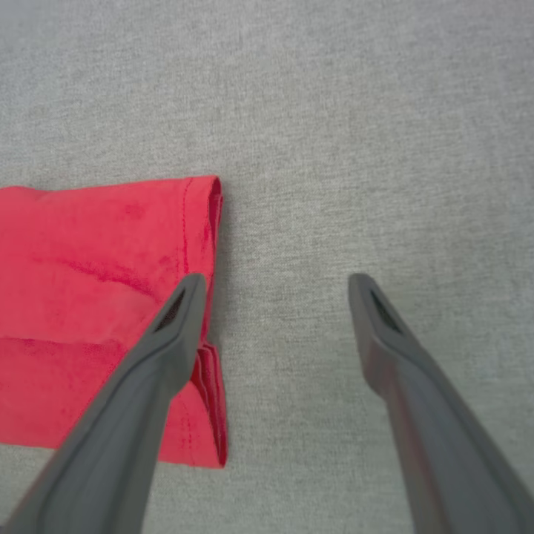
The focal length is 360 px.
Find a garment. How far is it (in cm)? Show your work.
Pixel: (20, 297)
Edges: (8, 187), (12, 444)
Apparent size = sqrt((12 - 8)^2 + (444 - 187)^2) = 257 px
Actual size: about 14.3 cm
Distance from the camera = focal length * actual size / apparent size = 360 * 14.3 / 257 = 20.0 cm
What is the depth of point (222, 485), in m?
0.171
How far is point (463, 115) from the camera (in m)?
0.165
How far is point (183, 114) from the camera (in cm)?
19.5
